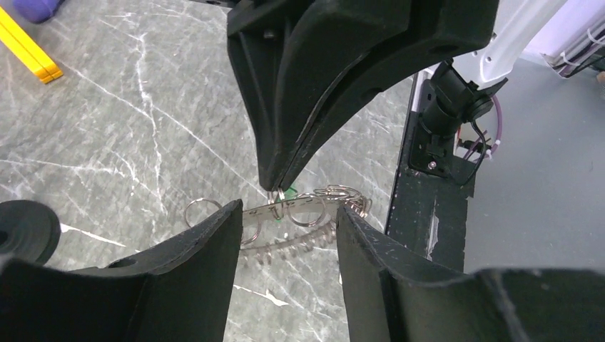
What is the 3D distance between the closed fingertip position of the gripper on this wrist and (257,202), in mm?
308

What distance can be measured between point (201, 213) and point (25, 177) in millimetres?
256

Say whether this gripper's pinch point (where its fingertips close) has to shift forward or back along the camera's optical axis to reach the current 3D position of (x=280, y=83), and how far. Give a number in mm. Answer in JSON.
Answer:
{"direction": "back", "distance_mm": 51}

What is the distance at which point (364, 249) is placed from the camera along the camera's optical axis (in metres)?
0.088

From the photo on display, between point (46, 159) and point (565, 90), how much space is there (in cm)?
93.3

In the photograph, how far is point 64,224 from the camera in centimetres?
40.9

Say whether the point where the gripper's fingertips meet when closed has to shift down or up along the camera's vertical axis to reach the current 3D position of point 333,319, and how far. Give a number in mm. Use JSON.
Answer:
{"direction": "down", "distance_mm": 171}

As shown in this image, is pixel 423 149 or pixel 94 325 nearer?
pixel 94 325

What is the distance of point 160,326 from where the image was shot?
65 millimetres

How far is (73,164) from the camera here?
448 mm

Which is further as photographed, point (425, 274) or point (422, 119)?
point (422, 119)

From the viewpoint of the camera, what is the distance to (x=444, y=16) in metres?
0.072

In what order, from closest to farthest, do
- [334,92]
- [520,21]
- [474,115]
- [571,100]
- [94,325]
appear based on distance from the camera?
[94,325]
[334,92]
[520,21]
[474,115]
[571,100]

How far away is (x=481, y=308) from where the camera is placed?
36 mm

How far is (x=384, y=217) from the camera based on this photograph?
1.511 feet

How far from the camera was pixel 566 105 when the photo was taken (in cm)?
59.9

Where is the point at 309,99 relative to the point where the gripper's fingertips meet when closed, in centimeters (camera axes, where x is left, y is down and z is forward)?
(-0.9, -4.3, -4.2)

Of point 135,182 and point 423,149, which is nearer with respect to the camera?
point 135,182

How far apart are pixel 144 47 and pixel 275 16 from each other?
564mm

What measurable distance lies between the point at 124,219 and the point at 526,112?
28.10 inches

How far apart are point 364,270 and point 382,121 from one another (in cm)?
48.5

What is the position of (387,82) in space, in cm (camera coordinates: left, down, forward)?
(-2.9, -3.1, 10.6)

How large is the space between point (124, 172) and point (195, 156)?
102 mm

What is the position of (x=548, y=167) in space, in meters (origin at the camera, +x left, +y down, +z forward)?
(-0.428, -0.009, 0.528)

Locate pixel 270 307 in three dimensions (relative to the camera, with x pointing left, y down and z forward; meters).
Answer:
(0.040, 0.172, 0.391)

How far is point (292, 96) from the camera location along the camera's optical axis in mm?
104

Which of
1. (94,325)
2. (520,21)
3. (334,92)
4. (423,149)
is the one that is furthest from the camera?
(423,149)
